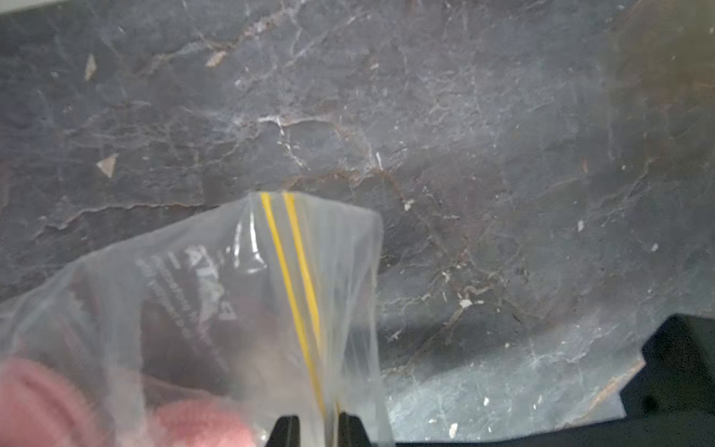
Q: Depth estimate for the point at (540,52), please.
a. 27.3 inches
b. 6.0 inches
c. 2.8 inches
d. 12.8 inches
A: b.
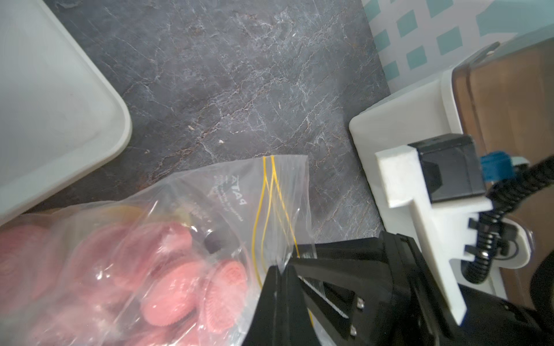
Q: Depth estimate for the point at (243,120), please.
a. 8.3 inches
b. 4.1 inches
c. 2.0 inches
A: a.
